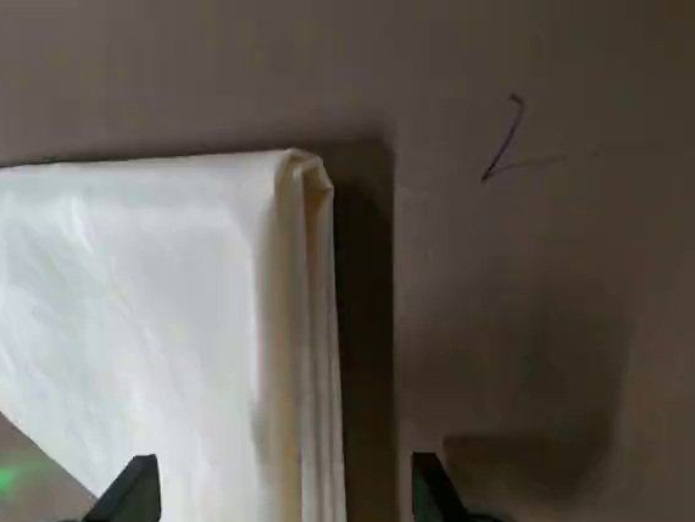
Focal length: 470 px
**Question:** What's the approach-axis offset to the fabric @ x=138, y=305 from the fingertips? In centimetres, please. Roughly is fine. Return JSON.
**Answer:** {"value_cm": 5}

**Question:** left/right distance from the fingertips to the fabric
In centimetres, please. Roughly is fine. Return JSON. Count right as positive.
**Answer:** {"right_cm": -7}

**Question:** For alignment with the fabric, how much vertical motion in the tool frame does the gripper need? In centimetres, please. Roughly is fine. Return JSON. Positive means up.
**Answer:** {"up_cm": 4}

